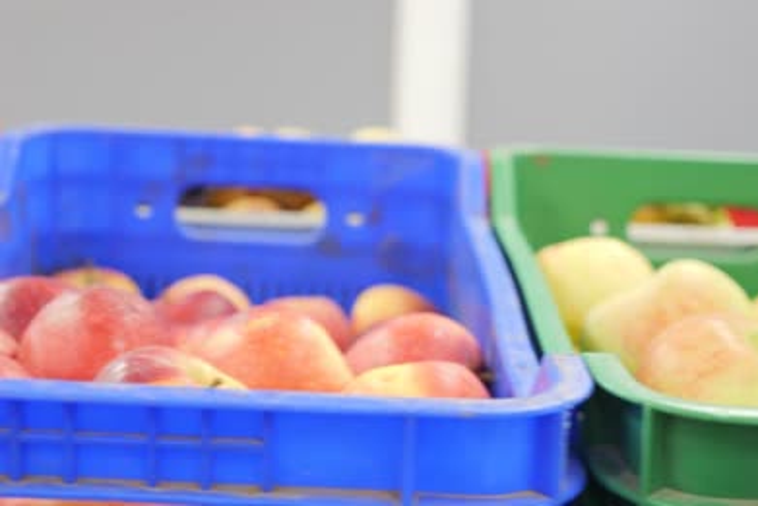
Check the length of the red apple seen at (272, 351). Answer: 7.1 cm.
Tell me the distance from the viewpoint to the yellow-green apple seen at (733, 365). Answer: 83.6 cm.
